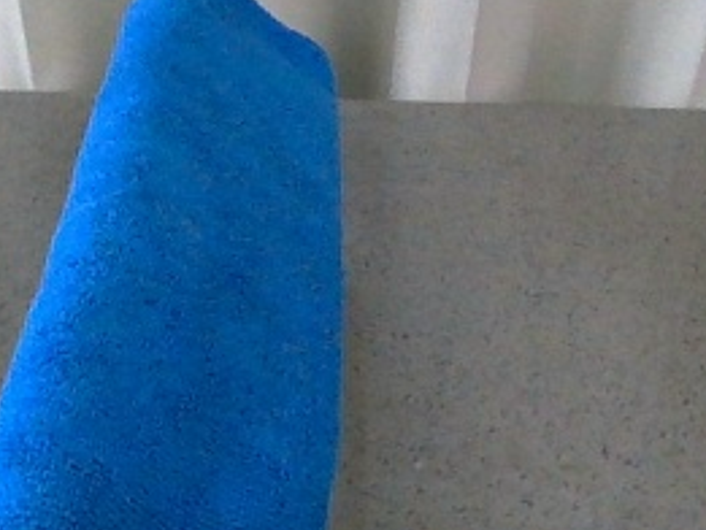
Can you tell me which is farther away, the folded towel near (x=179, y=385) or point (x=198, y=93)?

point (x=198, y=93)

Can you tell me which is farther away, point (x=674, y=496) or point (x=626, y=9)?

point (x=626, y=9)

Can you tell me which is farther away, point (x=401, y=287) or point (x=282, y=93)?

point (x=401, y=287)

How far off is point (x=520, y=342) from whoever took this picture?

about 52 cm

